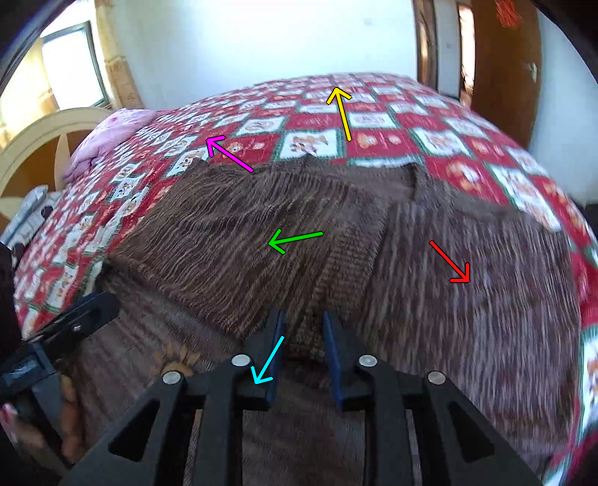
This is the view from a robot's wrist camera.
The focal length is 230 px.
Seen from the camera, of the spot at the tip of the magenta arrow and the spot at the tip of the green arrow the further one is the spot at the tip of the magenta arrow.
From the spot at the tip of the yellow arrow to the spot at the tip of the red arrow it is 645mm.
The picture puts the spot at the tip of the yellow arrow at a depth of 525mm.
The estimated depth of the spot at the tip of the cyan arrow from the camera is 68mm.
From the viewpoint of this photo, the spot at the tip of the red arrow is 111mm away.
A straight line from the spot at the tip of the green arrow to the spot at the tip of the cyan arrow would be 102mm long.
